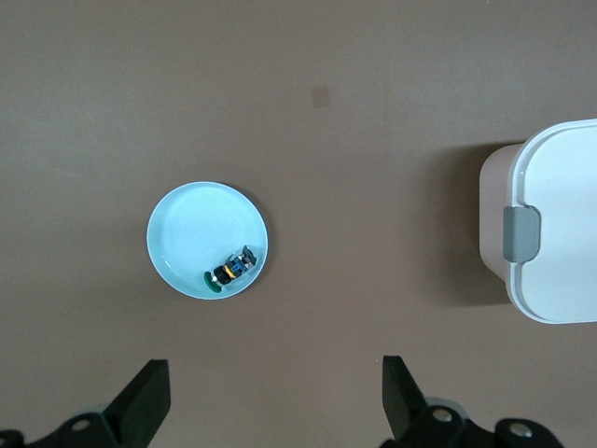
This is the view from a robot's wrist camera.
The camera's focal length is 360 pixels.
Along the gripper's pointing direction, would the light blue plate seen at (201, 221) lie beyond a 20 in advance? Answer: no
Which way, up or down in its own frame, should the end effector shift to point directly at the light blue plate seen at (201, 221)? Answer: Up.
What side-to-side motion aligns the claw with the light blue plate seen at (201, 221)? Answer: 0.145 m left.
